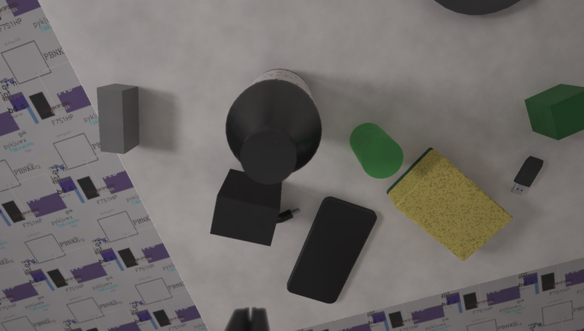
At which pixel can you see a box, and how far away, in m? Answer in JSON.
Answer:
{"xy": [246, 209], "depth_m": 0.325}

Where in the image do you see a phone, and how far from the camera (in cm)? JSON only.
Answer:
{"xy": [330, 249], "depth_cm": 41.8}

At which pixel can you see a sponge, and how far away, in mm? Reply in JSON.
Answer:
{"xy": [447, 204], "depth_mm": 363}

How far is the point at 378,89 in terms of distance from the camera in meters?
0.362

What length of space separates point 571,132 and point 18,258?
164.4 cm

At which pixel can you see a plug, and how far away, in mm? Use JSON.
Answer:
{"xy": [287, 215], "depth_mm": 399}

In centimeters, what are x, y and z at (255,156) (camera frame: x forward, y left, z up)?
(18.0, 1.9, 0.5)

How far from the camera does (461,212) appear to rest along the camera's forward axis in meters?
0.366

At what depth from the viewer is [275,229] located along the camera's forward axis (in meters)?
0.418

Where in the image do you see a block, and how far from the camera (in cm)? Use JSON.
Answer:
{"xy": [118, 118], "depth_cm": 33.4}

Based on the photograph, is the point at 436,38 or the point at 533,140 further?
the point at 533,140

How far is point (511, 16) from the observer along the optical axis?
338mm

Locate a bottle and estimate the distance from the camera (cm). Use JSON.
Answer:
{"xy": [270, 142], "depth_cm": 17.7}

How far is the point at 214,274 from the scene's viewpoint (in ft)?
1.441

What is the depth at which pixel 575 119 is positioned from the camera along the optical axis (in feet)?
1.096

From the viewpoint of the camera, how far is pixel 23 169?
115.5cm

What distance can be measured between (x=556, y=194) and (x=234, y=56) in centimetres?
40.4

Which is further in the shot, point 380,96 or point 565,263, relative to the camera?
point 565,263

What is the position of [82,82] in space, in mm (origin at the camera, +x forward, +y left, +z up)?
(359, 220, 87)

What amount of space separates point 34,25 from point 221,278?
3.408 ft

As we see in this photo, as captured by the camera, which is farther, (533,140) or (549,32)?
(533,140)

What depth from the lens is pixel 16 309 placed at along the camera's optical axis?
4.437ft

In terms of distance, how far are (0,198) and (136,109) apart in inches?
47.37
